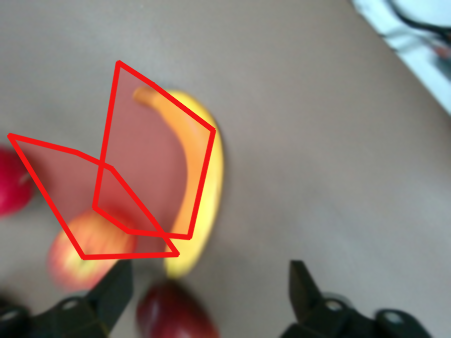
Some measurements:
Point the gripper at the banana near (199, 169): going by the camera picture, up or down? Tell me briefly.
Looks like up.
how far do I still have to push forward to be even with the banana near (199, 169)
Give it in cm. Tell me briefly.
It's 9.4cm.
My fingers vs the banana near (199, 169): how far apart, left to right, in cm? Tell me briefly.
1.6cm to the left, more or less.
